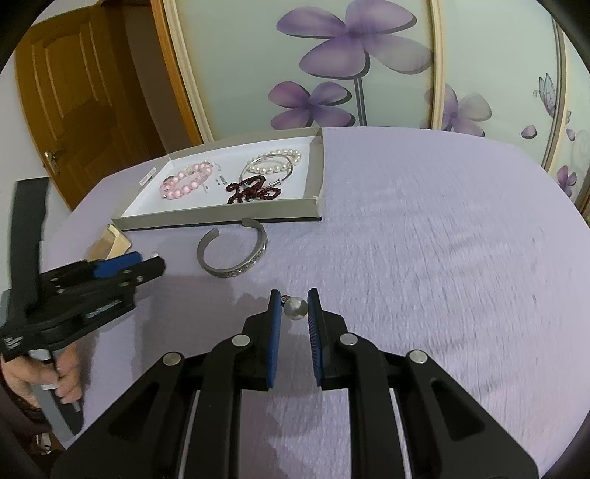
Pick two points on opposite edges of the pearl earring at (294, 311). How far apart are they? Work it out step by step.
Actual size: about 1.4 cm
Edges: (294, 296), (294, 320)
Apparent size = 320 - 296 = 24 px
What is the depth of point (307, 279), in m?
0.173
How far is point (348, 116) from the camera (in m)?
0.658
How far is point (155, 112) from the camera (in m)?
1.529
